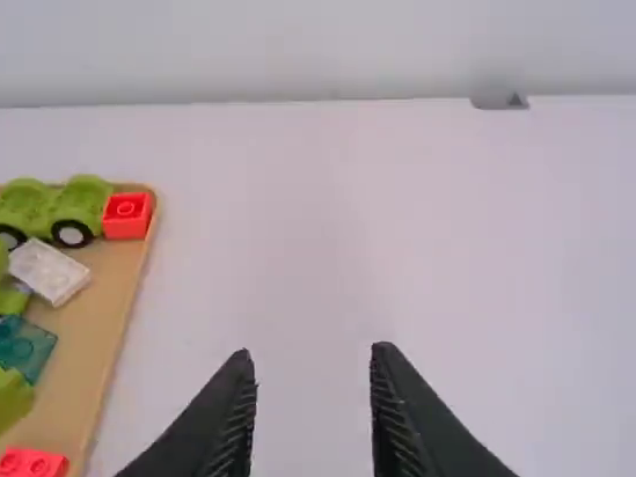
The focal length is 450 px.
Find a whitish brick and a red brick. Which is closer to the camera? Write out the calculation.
Whitish brick: pixel (49, 269), depth: about 32.1 cm
Red brick: pixel (126, 214), depth: about 35.4 cm
Depths: 32.1 < 35.4
Closer to the camera: whitish brick
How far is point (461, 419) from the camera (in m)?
0.06
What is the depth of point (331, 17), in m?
0.51
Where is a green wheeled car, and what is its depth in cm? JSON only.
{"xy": [45, 207], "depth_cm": 35.4}
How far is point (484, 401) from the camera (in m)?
0.27
